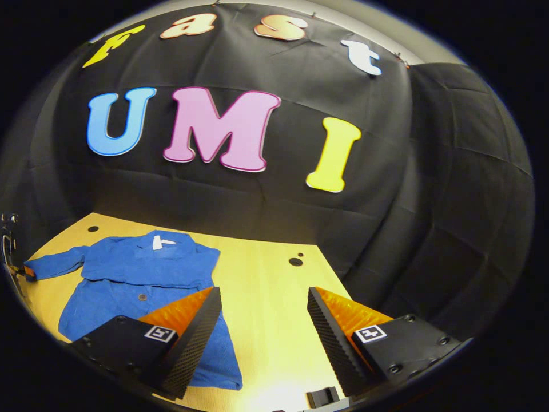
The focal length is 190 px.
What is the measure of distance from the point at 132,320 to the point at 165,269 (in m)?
0.472

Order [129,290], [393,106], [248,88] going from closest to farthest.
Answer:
[129,290] < [248,88] < [393,106]

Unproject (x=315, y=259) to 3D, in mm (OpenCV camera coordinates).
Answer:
(171, 248, 711)

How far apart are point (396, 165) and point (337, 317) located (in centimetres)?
86.5

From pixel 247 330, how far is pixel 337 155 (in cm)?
69.5

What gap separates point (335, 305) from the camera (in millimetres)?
104

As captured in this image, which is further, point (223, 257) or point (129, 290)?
point (223, 257)

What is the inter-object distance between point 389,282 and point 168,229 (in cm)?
109.2

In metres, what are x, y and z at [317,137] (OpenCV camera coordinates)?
(0.157, -0.276, 0.599)

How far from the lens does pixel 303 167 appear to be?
64.4 centimetres

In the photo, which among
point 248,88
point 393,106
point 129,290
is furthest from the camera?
point 393,106

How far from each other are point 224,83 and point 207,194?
0.462 meters

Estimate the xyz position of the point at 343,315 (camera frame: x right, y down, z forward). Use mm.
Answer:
(45, 77, 90)

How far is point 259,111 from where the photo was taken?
52.1 cm

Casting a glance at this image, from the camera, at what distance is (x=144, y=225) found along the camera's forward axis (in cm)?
65.5

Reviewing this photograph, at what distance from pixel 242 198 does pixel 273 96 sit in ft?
1.406

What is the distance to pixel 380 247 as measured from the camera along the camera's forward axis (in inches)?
30.94

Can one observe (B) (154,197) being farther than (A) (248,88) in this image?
Yes

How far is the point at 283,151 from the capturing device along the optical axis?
603 millimetres

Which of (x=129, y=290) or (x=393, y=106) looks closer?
(x=129, y=290)

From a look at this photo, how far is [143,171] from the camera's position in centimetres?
54.7

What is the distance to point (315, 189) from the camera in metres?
0.690

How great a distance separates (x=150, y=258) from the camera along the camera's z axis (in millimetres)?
466
